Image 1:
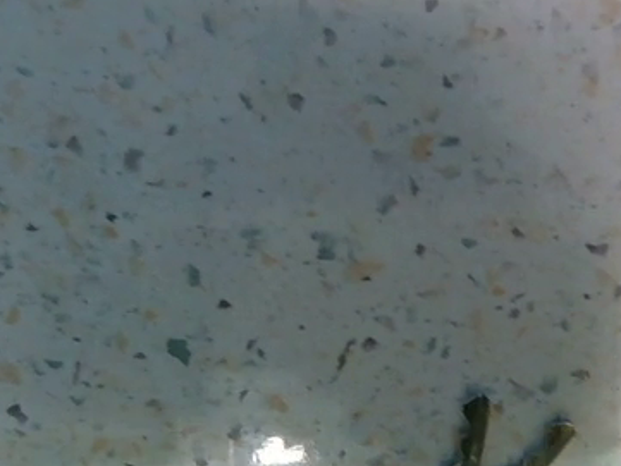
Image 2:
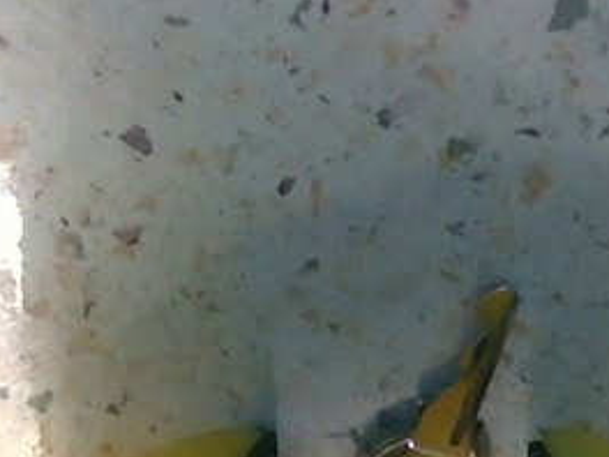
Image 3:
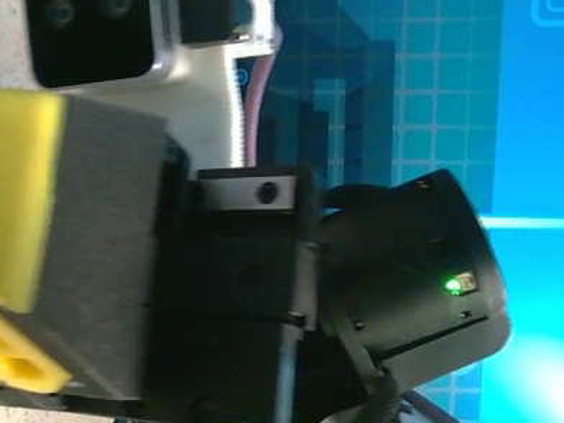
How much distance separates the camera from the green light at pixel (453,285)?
19.1 cm
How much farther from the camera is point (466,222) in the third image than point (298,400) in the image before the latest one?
10.0 cm
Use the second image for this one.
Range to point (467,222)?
8.5 cm
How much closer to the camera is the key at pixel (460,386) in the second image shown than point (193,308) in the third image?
3.4 cm
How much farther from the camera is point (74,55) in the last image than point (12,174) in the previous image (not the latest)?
7.1 cm
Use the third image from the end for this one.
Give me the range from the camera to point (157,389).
10.3 cm
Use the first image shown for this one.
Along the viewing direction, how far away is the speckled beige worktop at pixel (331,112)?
9.3 cm
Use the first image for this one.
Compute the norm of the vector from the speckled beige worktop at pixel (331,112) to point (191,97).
1.9 cm
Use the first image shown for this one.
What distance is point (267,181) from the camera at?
9.6 cm
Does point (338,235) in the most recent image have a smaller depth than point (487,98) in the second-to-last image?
no
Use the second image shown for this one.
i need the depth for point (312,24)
7.7 cm
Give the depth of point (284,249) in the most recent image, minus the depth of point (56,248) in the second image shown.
4.3 cm
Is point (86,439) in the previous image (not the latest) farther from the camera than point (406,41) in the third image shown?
no
